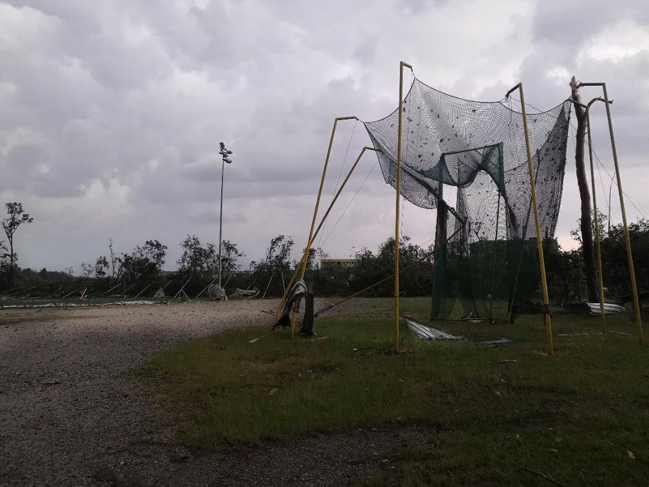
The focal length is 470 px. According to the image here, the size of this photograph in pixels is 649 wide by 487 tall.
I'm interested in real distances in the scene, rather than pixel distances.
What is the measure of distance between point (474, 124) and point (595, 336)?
5.04 metres

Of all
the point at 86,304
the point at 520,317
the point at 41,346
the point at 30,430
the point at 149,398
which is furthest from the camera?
the point at 86,304

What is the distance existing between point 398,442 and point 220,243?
24356 millimetres

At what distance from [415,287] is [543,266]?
2102cm

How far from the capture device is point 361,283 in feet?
97.9

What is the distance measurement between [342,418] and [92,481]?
2206 millimetres

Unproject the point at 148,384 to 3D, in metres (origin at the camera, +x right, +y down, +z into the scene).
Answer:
(-2.30, 1.85, 6.18)

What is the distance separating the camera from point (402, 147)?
1042cm

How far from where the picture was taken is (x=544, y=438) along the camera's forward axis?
3.85m

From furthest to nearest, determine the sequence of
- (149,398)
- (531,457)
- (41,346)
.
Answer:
(41,346), (149,398), (531,457)

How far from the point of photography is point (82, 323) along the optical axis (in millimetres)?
13234

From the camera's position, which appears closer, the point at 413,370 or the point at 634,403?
the point at 634,403

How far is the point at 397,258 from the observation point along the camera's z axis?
7.82m

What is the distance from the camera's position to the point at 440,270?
39.9 feet

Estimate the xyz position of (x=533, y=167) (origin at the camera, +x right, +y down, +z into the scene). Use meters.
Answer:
(4.88, -1.78, 10.96)

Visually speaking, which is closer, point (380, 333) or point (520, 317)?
point (380, 333)

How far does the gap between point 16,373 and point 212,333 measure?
15.0 ft

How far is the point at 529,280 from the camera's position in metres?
11.5

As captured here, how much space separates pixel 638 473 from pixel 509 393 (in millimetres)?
2104

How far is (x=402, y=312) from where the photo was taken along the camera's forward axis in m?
16.1

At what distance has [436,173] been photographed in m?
11.5

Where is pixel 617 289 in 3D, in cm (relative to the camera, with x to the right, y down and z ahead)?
(1228, 192, 1972)

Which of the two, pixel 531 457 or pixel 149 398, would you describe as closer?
pixel 531 457
